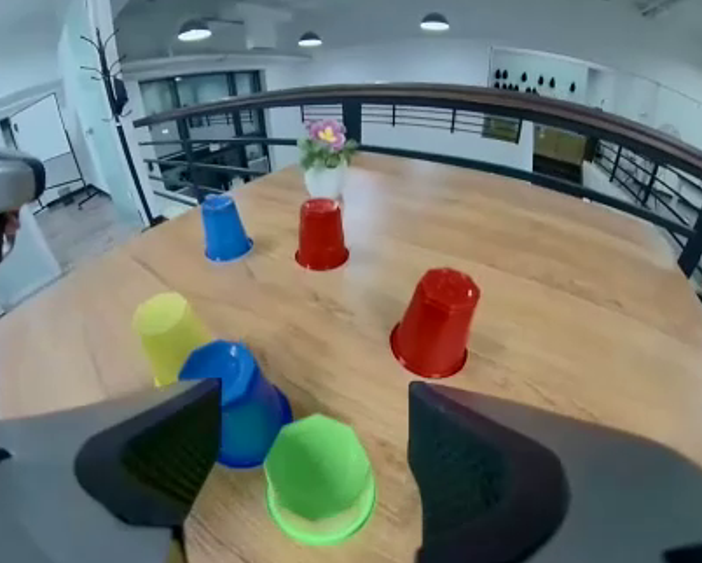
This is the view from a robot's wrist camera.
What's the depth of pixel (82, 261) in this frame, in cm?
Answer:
About 158.6 cm.
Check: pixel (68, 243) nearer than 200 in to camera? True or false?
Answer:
True.
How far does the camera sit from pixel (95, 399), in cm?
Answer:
About 17.0 cm.
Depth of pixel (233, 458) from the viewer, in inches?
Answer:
About 5.9 in.
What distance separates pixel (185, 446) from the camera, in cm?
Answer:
About 6.1 cm.
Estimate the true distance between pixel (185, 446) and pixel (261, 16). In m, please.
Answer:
About 6.003 m.
